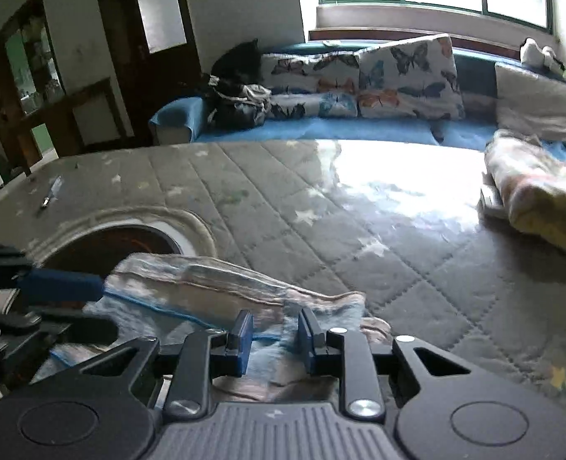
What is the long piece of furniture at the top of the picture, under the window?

A blue sofa

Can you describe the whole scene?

A gripper is held over a grey surface with a diamond pattern and pale stars, with a crumpled striped cloth just in front of it. Behind that is a blue seat with patterned cushions beneath a window. More fabric lies at the right edge, and a dark wooden chair or frame stands at the upper left.

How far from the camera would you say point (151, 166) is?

18.3 inches

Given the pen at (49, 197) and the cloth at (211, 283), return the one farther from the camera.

The pen

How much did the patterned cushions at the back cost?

The photo doesn't show what the cushions cost, so I can't tell.

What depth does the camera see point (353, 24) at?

78.7 inches

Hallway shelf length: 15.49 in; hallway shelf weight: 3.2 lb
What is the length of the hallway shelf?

The hallway shelf is 15.49 in long.

